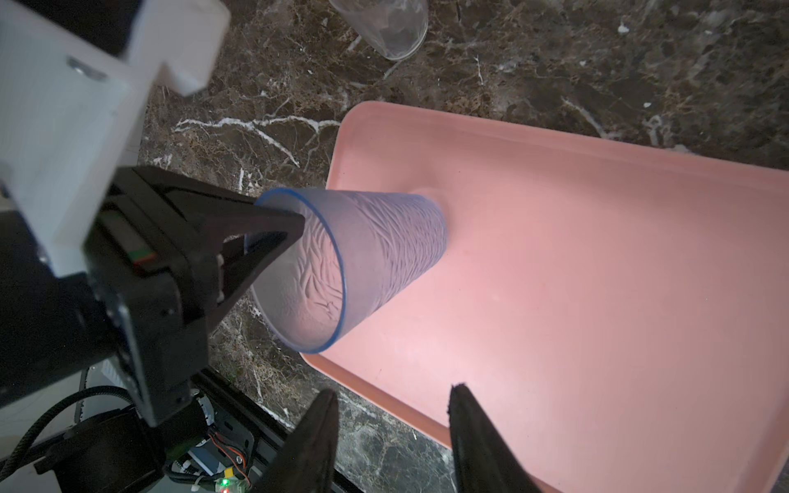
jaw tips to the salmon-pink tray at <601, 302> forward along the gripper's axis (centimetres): 10.9
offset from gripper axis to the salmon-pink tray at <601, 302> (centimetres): 16.3 to the right / 4.7 down
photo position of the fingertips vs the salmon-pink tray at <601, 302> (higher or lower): lower
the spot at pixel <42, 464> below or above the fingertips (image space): below
